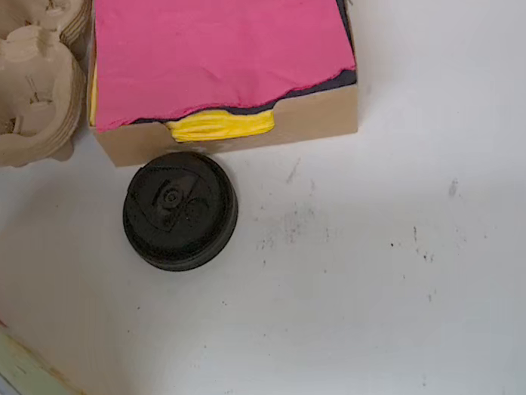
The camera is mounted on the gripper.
Jaw opening for the black lid? -> 3.4 inches
Let me know the depth of the black lid. -> 14.8 inches
